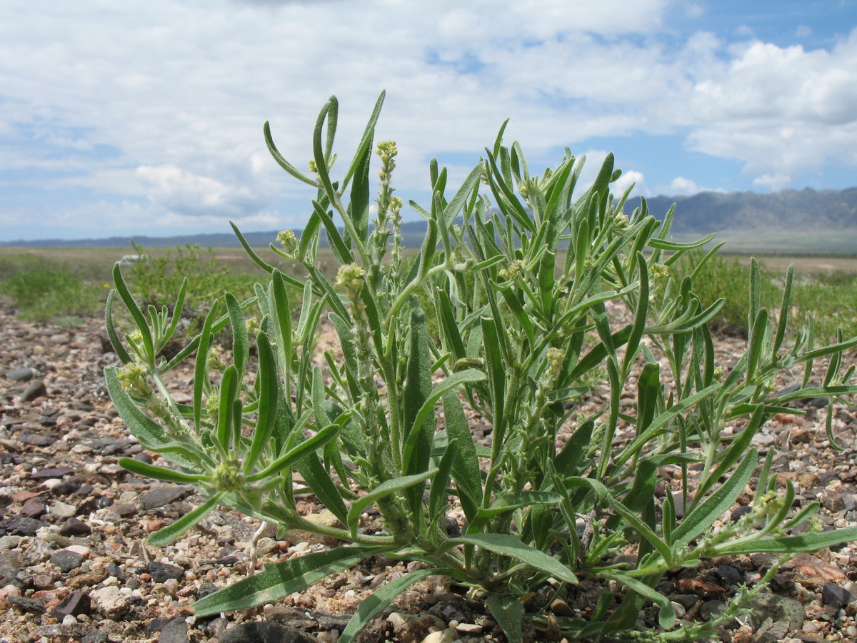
- In this picture, how far from the camera is the pebble at x=164, y=496, in cm?
- 33.7 cm
- length the pebble at x=164, y=496 please
Report lengths in cm.
- 2.2 cm
- Looking at the picture, what's the actual width of the narrow green leaf at x=281, y=579, in cm?
- 0.8 cm
- How far is it from the narrow green leaf at x=281, y=579 over to the dark stone at x=776, y=611, in cm?
- 15.0 cm
- What's the end-to-end length of the dark stone at x=776, y=611, in cm?
- 1.8 cm
